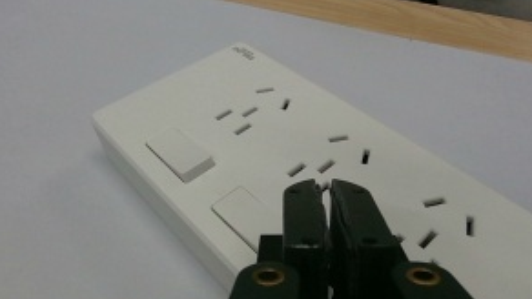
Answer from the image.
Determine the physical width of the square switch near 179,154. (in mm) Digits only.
14
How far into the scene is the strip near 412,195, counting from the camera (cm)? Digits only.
13.6
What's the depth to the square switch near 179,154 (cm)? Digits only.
14.9
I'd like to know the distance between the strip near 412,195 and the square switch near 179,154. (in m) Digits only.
0.086
